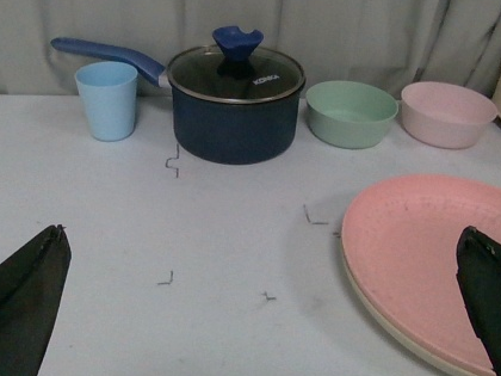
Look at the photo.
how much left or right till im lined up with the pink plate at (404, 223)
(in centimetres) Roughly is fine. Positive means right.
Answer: 19
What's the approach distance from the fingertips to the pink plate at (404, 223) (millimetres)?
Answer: 284
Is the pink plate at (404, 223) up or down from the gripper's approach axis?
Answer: down
